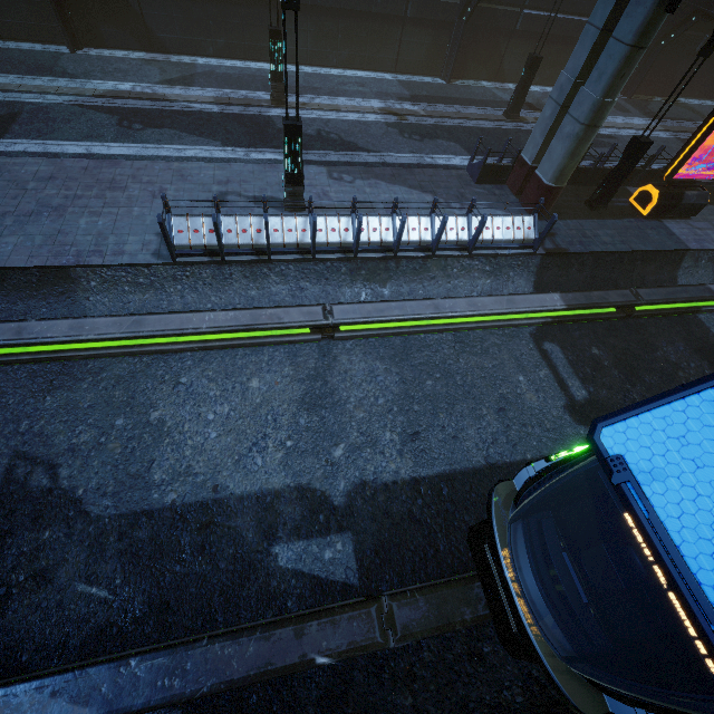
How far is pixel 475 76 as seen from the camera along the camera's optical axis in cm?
2019

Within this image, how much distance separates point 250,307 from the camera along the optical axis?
989 centimetres

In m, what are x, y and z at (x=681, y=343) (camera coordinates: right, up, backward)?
(10.46, 0.45, -11.52)

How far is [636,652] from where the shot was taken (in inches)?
167

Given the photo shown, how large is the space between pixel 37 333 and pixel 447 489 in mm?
9791

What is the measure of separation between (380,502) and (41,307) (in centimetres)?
950

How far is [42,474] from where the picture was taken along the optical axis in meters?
7.04

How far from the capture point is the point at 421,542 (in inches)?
283

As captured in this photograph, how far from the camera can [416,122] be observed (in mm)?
16078

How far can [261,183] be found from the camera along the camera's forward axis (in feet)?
38.7

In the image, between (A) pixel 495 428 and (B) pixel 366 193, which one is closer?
(A) pixel 495 428

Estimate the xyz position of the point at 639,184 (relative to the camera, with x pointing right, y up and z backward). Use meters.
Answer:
(11.92, 7.26, -15.05)

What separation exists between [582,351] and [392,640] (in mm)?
9313

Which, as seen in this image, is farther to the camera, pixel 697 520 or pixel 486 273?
pixel 486 273

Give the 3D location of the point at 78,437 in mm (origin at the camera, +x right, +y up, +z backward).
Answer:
(-5863, -1704, -7520)

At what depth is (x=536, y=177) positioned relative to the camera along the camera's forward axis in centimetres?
1208

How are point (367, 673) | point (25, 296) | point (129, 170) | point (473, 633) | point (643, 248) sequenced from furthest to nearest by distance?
point (643, 248)
point (129, 170)
point (25, 296)
point (473, 633)
point (367, 673)

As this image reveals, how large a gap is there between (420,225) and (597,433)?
8.41 m

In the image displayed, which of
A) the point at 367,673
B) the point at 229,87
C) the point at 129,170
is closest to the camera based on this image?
the point at 367,673

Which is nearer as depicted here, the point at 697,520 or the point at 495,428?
the point at 697,520

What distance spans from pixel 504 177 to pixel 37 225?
15.0m

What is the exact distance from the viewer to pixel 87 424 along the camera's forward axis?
25.3 ft

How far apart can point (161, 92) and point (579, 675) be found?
68.6 feet
